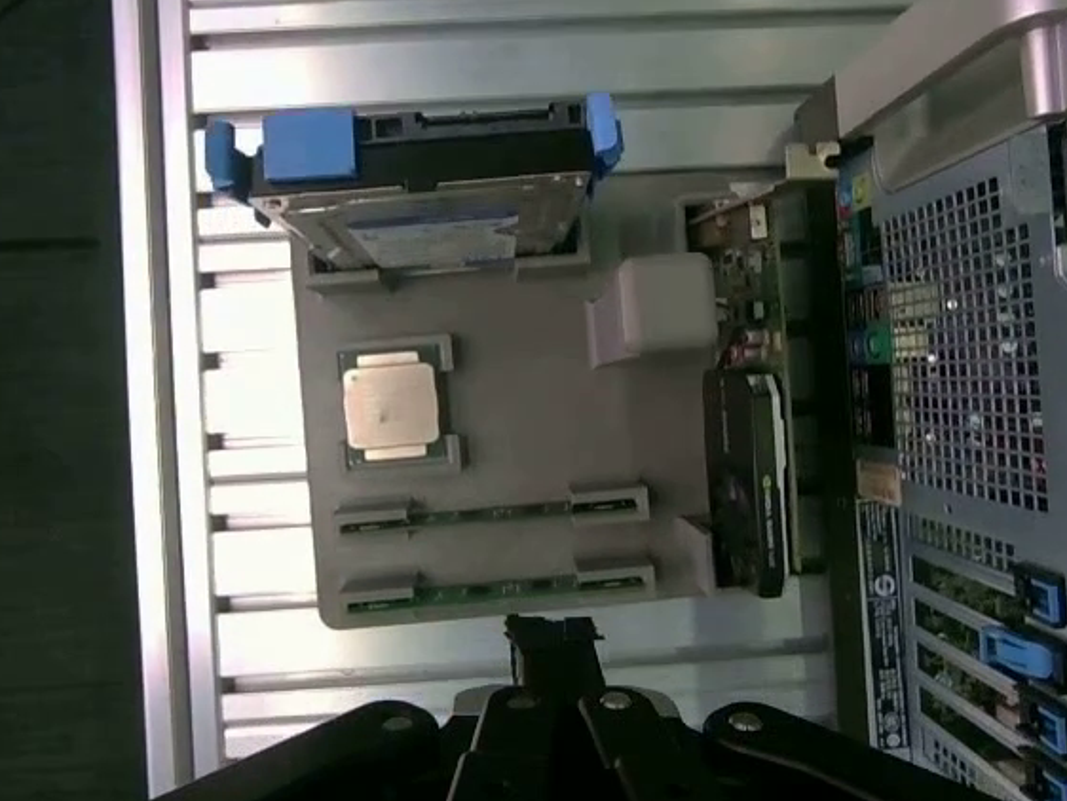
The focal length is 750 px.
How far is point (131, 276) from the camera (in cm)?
36.8
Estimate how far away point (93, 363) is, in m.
1.213
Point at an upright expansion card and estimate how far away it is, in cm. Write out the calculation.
Pixel: (748, 473)
Edges: (741, 370), (753, 590)
Apparent size = √((753 - 741)² + (590 - 370)²) = 220 px
Physical size ≈ 9.0 cm
Distance = focal length × physical size / apparent size = 750 × 9.0 / 220 = 30.7 cm
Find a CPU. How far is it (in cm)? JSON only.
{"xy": [388, 412], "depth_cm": 34.7}
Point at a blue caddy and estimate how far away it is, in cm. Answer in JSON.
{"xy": [416, 181], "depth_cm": 21.7}
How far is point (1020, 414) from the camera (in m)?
0.241
